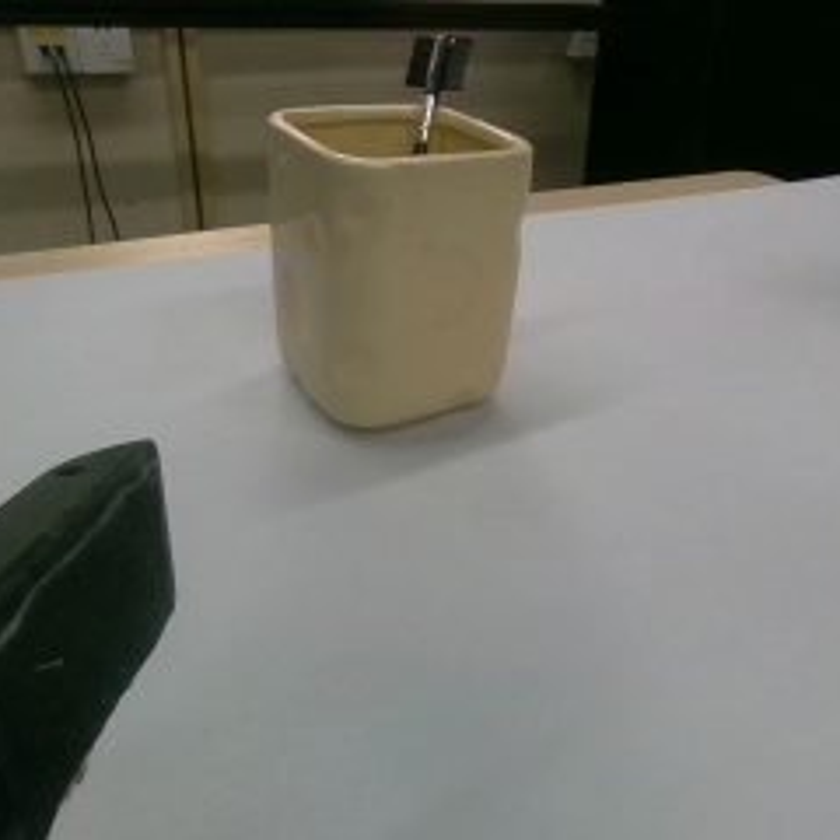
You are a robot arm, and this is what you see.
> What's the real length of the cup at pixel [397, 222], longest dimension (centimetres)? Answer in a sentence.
The physical length of the cup at pixel [397, 222] comes to roughly 13.3 centimetres.
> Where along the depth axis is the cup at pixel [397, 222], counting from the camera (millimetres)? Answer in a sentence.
The cup at pixel [397, 222] sits 254 millimetres from the camera.
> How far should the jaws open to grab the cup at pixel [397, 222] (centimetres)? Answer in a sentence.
A gripper closing on the cup at pixel [397, 222] needs an opening of about 9.5 centimetres.
